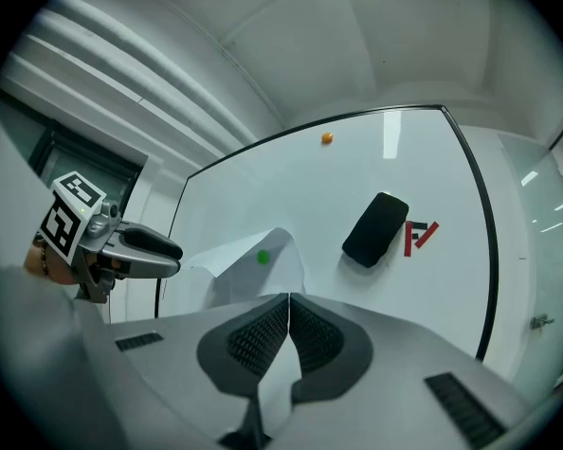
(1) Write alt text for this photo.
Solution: Fisheye view past a gripper's closed jaws toward a whiteboard holding a few small items, with another gripper at the left.
(2) dist the surface at <410, 308> to the green magnet located at <263, 256> (cm)?
Solution: roughly 29 cm
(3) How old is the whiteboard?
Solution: Can't tell from the photo.
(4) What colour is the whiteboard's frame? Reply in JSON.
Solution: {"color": "black"}
